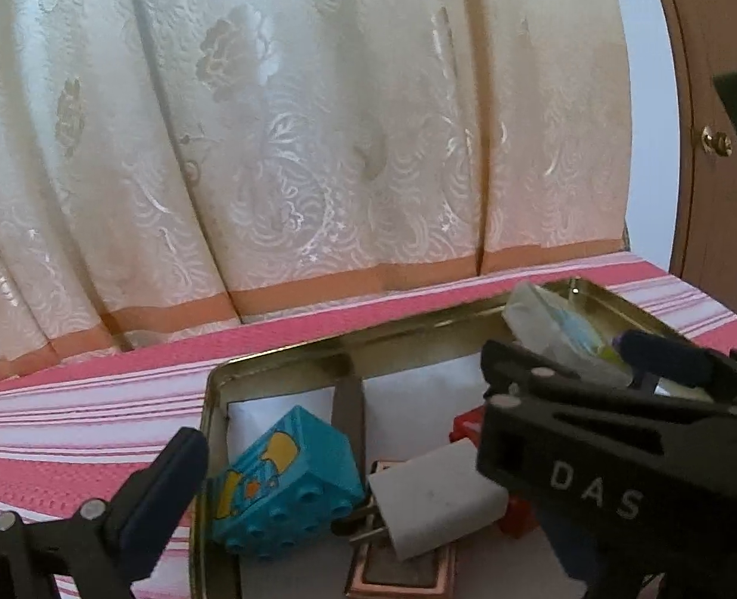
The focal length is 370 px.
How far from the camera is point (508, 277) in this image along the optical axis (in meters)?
0.392

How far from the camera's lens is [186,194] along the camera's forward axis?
301 millimetres

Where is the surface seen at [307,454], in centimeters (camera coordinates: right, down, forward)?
(-2.2, 5.6, 12.3)

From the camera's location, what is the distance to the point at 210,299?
345 millimetres

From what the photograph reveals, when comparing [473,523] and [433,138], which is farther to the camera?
[433,138]

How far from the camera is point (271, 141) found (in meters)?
0.293

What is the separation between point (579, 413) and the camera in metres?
0.066

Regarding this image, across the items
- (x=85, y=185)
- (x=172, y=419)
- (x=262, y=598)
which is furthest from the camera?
(x=85, y=185)

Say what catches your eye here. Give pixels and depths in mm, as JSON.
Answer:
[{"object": "copper-framed tile", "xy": [404, 578], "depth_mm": 109}, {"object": "white plug adapter", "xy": [440, 506], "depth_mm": 117}, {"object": "gold metal tray", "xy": [201, 545], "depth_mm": 108}, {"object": "green floss-pick box", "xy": [559, 330], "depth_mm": 161}, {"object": "blue toy brick", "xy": [288, 494], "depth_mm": 116}]

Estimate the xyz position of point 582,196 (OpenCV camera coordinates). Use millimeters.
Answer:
(265, -132, 384)

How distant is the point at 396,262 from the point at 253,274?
5.85 inches

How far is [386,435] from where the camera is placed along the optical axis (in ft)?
0.669

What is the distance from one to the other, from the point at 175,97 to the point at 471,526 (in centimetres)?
38.0

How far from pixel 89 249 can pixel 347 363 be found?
1.029ft

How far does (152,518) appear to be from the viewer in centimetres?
6.4

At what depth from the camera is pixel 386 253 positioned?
0.380 metres

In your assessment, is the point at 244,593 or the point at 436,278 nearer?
the point at 244,593

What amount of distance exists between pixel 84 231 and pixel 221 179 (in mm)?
172
